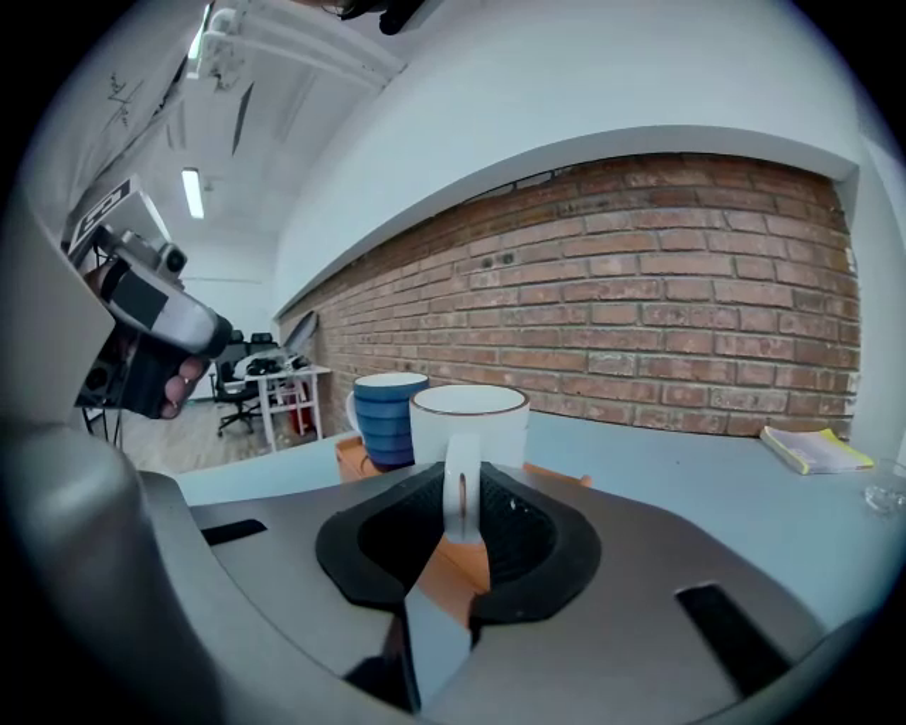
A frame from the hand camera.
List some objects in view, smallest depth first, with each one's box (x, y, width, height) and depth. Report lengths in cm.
- blue mug: [345, 372, 84, 95], 17.7 cm
- white desk: [243, 365, 88, 87], 133.2 cm

